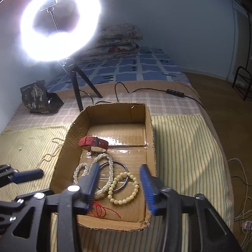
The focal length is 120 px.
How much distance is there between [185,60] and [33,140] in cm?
177.9

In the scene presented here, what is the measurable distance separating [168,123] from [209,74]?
5.650ft

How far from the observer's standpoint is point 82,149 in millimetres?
276

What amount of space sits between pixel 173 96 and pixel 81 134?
0.335 meters

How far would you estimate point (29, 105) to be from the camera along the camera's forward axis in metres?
0.420

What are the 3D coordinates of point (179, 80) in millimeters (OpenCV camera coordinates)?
(265, -228, 524)

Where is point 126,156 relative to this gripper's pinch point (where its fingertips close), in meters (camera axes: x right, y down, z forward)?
(0.008, 0.020, 0.127)

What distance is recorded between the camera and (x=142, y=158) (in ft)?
0.810

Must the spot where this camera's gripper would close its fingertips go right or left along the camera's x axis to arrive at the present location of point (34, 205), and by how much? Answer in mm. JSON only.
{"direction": "left", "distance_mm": 52}

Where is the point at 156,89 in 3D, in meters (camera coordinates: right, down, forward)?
(0.123, -0.143, 0.444)

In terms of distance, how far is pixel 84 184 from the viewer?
81mm

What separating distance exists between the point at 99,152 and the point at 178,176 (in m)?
0.181

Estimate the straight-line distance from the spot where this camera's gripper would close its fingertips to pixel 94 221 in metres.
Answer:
0.120

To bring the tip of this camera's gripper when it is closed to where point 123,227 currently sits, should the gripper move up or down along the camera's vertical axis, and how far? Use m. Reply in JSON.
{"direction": "down", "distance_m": 0.090}

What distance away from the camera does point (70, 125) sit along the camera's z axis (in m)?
0.342

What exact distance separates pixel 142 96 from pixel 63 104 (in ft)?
1.088

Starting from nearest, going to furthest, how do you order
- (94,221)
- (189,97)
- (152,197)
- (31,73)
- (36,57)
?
(152,197)
(94,221)
(36,57)
(189,97)
(31,73)

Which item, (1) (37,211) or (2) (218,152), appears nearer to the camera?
(1) (37,211)

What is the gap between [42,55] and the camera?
0.266 metres

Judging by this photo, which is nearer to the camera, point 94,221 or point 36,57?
point 94,221

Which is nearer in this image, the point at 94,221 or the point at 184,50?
the point at 94,221

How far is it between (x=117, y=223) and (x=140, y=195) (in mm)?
67

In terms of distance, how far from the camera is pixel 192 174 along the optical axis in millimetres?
204

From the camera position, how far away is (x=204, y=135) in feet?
0.868

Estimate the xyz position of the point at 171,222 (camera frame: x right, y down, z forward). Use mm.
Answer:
(25, 49, 43)

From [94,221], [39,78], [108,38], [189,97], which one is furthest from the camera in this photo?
[108,38]

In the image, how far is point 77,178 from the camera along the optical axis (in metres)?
0.220
